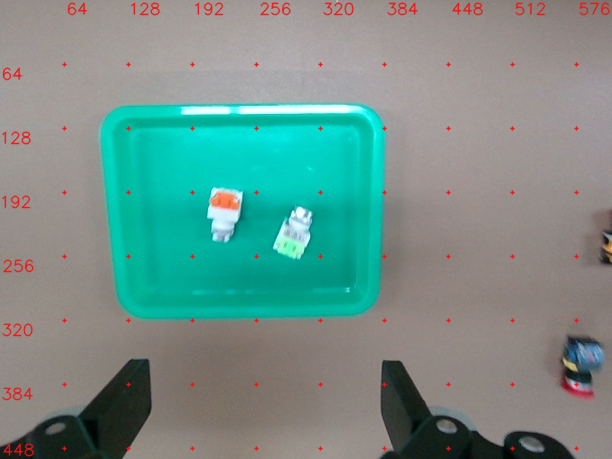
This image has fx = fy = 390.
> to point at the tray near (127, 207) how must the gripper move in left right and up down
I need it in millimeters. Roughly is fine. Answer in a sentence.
Lining the jaws up with the tray near (127, 207) requires a translation of 193 millimetres to the left and 51 millimetres up.
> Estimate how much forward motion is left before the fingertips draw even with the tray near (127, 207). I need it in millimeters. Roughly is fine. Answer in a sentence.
The approach-axis offset between the TCP and the tray near (127, 207) is 323 millimetres.
